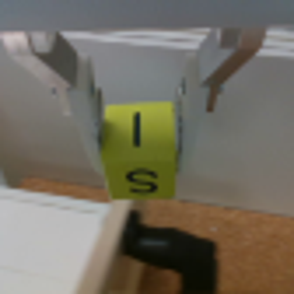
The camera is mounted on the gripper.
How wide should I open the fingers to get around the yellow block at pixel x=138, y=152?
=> 3.8 cm
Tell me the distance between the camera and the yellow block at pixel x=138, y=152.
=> 19.9 cm
